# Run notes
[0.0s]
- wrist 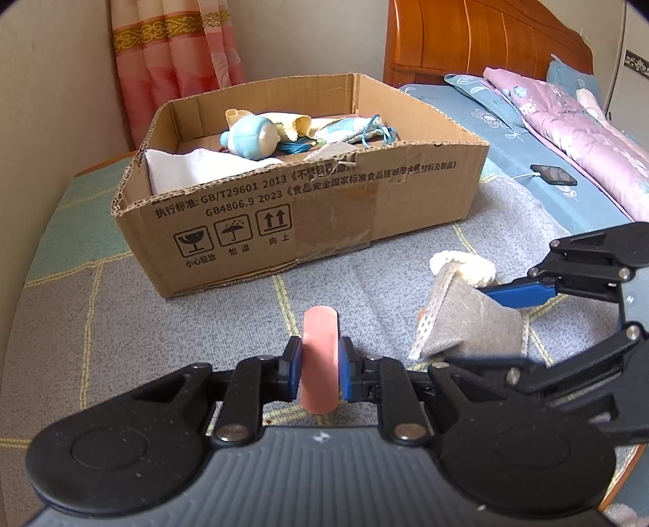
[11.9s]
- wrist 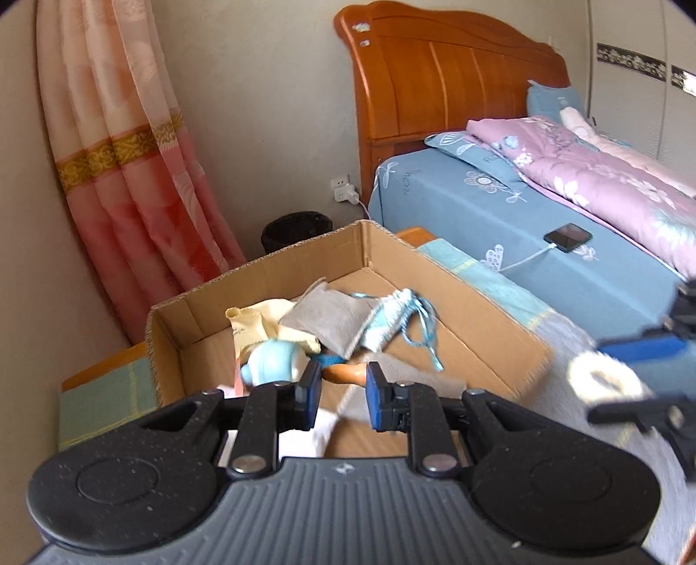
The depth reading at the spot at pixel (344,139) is 1181 mm.
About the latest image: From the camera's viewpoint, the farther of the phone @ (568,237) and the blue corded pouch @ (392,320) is the phone.
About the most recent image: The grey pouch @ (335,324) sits 288 mm from the camera.
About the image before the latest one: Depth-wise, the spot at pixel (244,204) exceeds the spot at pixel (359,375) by 49 mm.
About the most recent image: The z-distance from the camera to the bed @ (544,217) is 716 mm.
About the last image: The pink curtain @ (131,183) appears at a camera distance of 538 mm.
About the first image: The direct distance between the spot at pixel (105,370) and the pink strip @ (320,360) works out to 142 mm.
